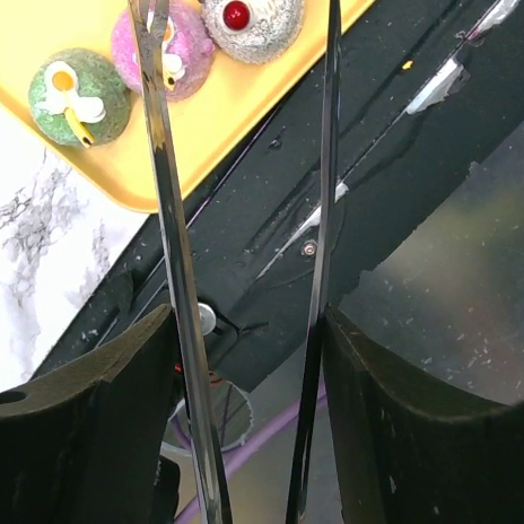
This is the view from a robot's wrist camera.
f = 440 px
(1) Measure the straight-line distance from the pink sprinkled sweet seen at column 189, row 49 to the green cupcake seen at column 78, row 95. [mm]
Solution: 65 mm
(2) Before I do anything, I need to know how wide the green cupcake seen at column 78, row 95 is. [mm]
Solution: 53 mm
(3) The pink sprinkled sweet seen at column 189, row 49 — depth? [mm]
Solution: 233 mm
